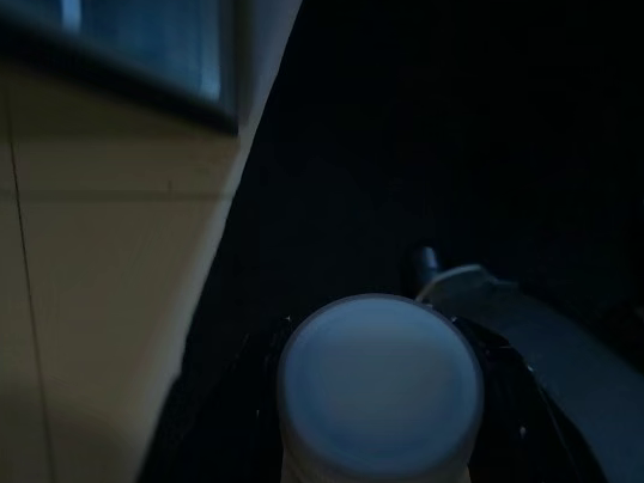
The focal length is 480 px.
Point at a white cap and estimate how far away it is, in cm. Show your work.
Position in the image: (382, 402)
Edges: (280, 407), (481, 407)
Span in the image = 481 - 280 = 201 px
Physical span ≈ 3.2 cm
Depth = focal length × physical span / span in the image = 480 × 3.2 / 201 = 7.6 cm
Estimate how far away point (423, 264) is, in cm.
59.4
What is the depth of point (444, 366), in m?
0.079
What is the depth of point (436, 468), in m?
0.073
